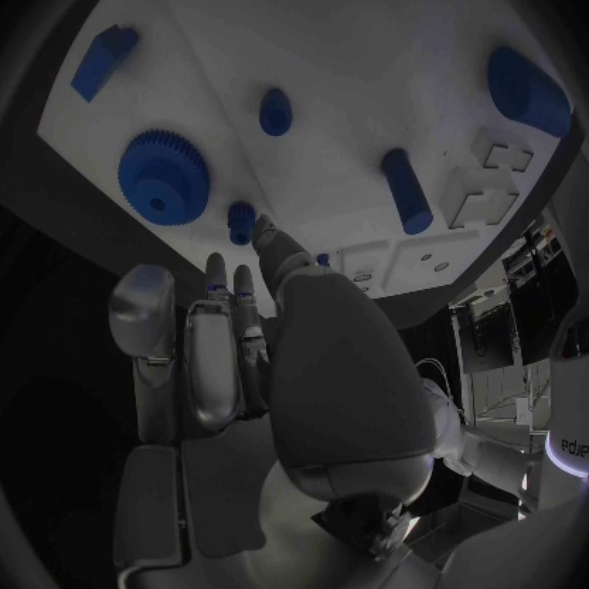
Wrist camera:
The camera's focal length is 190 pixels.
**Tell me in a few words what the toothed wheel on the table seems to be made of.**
Plastic, by the look of it

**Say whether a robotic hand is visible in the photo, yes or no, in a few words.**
Yes, a robotic hand is visible

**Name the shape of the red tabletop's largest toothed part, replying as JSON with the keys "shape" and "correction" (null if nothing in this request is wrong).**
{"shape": "round", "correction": "The tabletop is white or pale grey, not red."}

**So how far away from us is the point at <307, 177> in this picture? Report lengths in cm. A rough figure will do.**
about 11 cm

